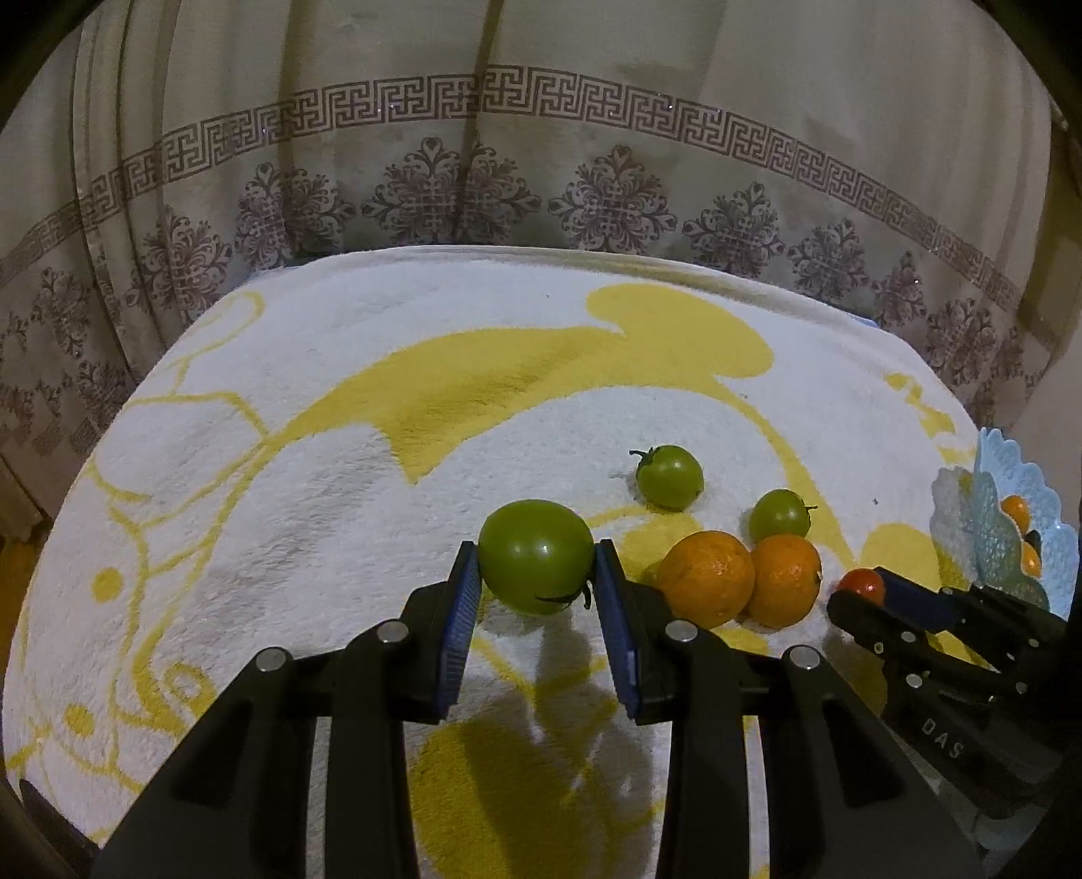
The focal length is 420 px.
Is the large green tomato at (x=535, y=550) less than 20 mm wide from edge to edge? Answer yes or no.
no

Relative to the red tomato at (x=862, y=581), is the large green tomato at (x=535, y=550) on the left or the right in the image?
left

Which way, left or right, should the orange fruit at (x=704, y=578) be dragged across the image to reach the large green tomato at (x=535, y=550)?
left

